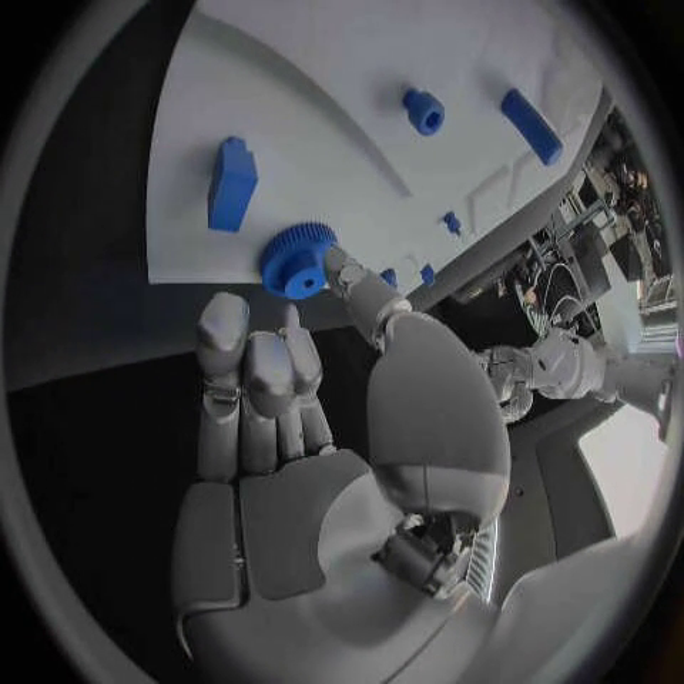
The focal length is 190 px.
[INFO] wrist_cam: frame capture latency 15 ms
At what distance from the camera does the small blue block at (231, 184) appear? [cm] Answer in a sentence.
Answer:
The depth is 4.8cm.
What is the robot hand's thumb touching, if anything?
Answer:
A blue gear
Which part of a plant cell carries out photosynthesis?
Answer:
The chloroplast
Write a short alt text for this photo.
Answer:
A grey robot hand reaches toward blue plastic parts on a white surface, seen through a round wide-angle lens.
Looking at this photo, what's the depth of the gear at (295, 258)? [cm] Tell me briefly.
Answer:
Depth: 11.8cm.
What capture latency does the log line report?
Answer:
The log line reports a capture latency of 15 ms.
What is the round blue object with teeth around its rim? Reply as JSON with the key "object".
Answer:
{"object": "gear"}
